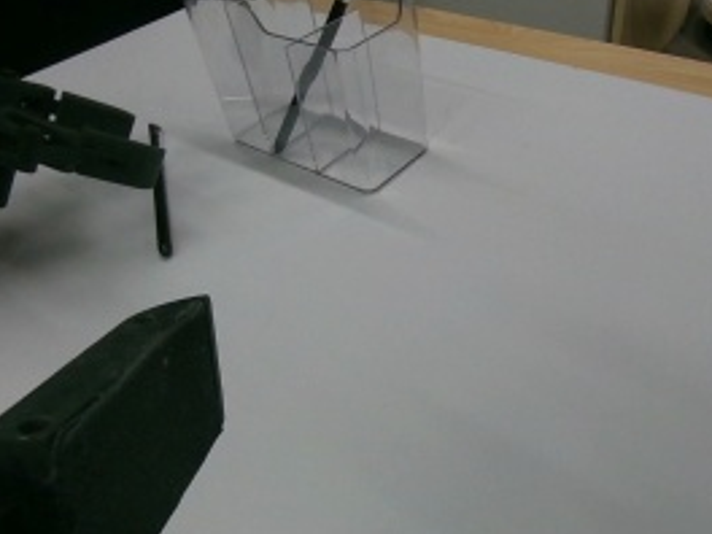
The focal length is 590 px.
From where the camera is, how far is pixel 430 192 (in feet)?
1.10

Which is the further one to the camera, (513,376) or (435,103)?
(435,103)

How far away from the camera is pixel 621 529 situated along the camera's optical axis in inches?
7.18

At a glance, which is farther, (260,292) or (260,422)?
(260,292)

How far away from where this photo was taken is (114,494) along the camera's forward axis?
6.7 centimetres

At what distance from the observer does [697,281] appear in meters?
0.25

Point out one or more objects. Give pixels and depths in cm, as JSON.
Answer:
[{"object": "organizer", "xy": [324, 79], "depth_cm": 30.2}, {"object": "brush", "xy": [160, 206], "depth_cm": 35.8}]

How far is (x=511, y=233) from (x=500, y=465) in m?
0.13

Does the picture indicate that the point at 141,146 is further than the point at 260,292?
Yes

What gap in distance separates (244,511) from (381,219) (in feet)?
0.55

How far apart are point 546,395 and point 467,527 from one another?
0.202 ft

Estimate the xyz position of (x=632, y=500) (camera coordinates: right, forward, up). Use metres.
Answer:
(0.095, 0.189, -0.080)

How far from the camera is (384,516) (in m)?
0.20

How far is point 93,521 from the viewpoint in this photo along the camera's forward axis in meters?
0.06

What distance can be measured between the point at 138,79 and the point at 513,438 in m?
0.44

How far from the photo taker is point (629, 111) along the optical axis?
365 millimetres

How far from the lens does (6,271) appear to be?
34.5cm

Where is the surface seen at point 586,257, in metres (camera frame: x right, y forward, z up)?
(0.113, 0.276, 0.005)
